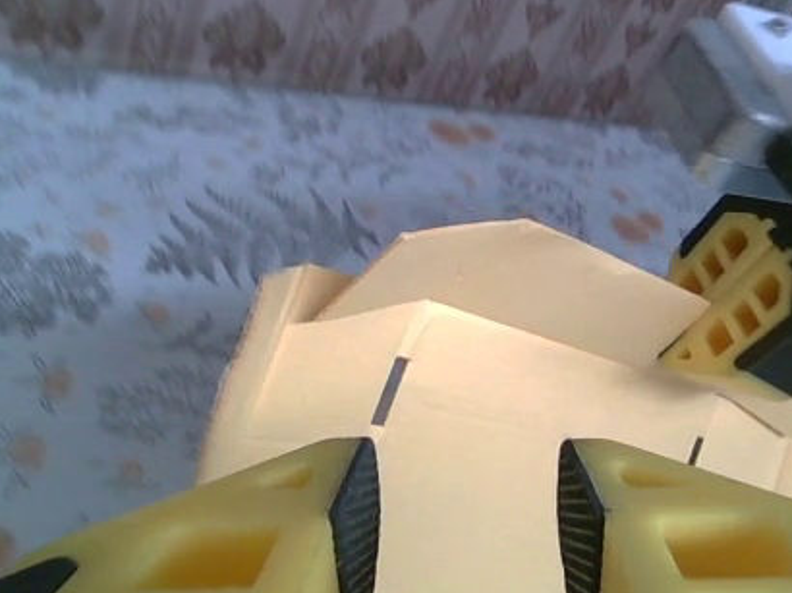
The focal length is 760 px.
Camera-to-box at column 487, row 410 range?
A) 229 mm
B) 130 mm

A

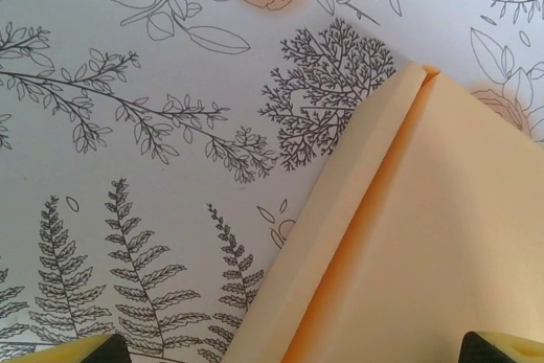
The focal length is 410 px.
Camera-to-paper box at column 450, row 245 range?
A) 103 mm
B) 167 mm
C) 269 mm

A

